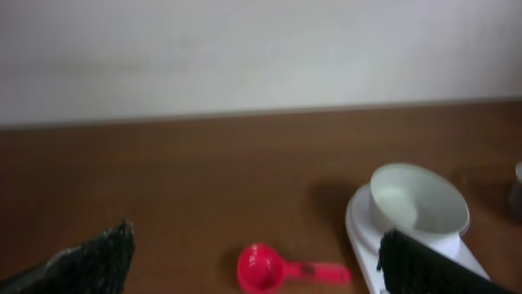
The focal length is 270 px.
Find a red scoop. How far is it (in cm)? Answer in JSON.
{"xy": [263, 269], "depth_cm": 34.6}
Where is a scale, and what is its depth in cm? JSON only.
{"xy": [364, 235], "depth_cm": 35.6}
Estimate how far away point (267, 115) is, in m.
0.653
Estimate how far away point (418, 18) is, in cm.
57.5
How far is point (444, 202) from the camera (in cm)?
36.3
